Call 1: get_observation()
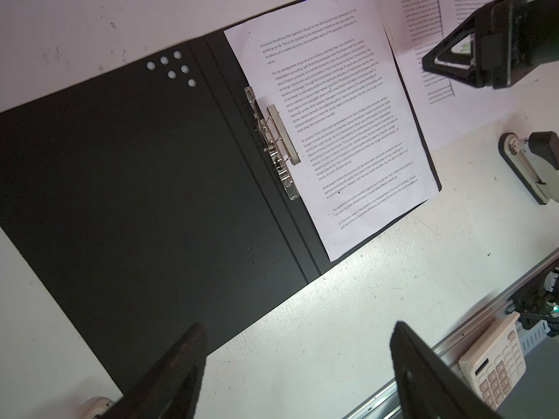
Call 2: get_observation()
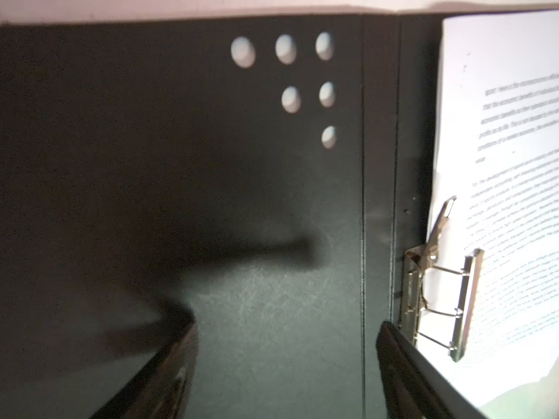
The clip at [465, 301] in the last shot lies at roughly 0.122 metres from the camera.
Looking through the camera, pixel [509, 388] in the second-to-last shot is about 0.381 metres away.
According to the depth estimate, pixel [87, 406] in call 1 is 0.265 metres from the camera.
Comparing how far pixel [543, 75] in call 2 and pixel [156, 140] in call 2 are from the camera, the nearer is pixel [156, 140] in call 2.
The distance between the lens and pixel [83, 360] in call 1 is 0.263 metres.
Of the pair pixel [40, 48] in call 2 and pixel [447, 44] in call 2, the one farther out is pixel [447, 44] in call 2.
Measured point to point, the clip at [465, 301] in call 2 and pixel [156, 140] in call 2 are 0.158 metres apart.
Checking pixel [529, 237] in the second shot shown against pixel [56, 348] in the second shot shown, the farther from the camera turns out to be pixel [529, 237] in the second shot shown.
